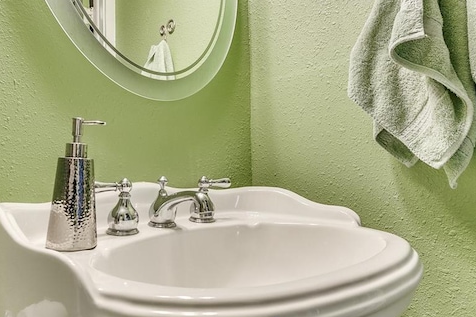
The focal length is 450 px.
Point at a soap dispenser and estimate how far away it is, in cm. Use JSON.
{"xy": [74, 197], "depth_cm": 60.3}
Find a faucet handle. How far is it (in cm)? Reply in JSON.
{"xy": [121, 210], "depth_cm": 71.9}
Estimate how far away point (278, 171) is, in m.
1.03
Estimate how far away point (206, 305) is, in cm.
44.4
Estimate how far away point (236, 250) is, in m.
0.83
